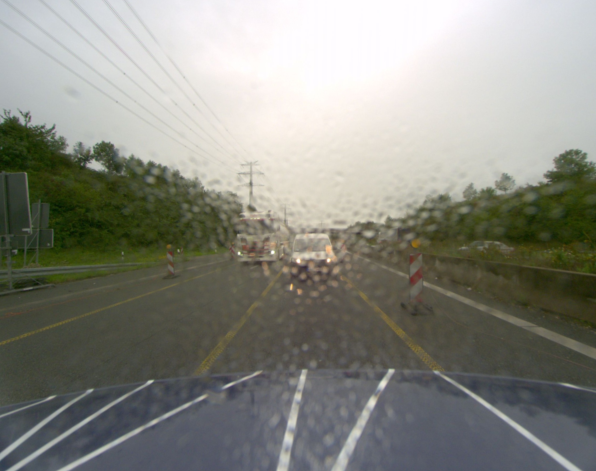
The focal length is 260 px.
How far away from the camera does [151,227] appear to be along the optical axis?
3344cm

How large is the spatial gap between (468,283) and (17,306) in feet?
42.4

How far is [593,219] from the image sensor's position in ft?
120

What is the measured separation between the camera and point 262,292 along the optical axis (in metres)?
8.24

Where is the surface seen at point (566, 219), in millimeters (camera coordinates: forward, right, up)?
(38821, 41848, 2423)

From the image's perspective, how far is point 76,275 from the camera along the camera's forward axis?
12.3 m

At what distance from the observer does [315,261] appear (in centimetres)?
928

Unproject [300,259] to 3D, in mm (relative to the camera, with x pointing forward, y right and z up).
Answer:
(9683, 118, -926)

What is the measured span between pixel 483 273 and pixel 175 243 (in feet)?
113

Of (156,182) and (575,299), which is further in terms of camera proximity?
(156,182)

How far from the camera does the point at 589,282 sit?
470 cm

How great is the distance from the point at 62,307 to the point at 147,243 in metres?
25.8

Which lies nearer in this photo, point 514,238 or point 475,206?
point 514,238

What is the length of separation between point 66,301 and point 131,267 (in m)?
8.32

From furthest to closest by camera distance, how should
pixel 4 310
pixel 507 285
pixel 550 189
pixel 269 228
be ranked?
pixel 550 189, pixel 269 228, pixel 4 310, pixel 507 285

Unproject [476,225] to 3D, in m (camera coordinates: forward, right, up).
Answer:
(50.79, 36.03, 2.00)

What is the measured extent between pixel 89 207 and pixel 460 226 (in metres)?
64.4

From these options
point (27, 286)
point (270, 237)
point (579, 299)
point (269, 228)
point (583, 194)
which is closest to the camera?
point (579, 299)

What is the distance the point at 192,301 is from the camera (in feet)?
24.2

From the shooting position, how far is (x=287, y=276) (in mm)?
11505

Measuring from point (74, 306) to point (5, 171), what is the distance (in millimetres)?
32214

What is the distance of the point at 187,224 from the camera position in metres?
38.7
